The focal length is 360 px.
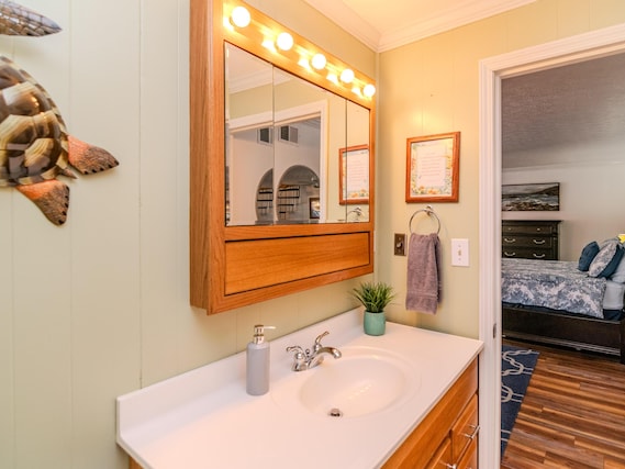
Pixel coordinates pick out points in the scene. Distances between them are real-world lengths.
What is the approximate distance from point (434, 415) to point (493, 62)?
138 cm

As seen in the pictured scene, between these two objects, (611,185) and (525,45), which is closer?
(525,45)

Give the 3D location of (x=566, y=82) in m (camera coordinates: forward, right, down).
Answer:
(2.70, 1.92, -1.15)

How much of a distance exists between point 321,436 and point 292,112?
40.3 inches

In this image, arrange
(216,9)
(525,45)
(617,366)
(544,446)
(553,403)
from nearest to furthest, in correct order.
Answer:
(216,9) < (525,45) < (544,446) < (553,403) < (617,366)

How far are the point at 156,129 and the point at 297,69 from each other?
57 cm

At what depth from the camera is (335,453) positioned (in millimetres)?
820

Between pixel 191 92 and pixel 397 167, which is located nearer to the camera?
pixel 191 92

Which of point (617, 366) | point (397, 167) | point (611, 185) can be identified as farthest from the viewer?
point (611, 185)

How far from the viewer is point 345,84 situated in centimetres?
151

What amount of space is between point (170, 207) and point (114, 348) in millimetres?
375

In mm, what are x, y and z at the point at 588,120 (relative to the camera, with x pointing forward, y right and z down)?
(3656, 2840, -1175)

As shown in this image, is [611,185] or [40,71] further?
[611,185]

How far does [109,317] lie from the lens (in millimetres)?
880

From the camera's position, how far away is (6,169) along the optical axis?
0.72 meters

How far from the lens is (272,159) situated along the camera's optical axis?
1234 millimetres

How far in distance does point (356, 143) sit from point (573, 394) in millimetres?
2628

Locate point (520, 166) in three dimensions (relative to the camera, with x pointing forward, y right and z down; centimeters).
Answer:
(602, 350, -115)

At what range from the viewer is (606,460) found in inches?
77.0

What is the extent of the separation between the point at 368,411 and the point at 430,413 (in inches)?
9.5

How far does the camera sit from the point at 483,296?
60.4 inches

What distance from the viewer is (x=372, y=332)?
1.63 m

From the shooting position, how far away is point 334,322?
1559 millimetres
